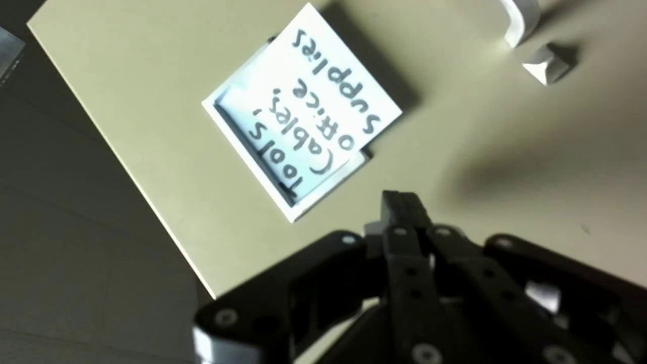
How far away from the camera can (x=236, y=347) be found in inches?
3.17

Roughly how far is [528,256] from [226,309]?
88 millimetres

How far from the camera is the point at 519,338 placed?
0.074m

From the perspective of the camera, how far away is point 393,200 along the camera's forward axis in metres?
0.155

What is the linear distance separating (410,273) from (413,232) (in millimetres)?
32

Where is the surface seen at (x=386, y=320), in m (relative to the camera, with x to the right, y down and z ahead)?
(0.014, 0.032, 0.088)

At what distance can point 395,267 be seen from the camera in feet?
0.324

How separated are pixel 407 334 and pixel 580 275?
6.3 centimetres

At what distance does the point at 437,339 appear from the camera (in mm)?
72

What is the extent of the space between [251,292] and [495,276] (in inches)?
2.48

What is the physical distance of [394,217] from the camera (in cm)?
14.0

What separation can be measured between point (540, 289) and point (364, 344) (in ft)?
0.199

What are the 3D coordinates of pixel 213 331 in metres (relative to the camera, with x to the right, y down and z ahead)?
(-0.025, 0.032, 0.081)

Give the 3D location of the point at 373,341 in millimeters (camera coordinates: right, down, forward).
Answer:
(11, 35, 82)

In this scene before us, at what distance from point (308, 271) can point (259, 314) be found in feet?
0.064

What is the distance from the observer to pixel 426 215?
0.143 meters

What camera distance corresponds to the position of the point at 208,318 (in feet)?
0.278

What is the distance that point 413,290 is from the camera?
0.295 feet
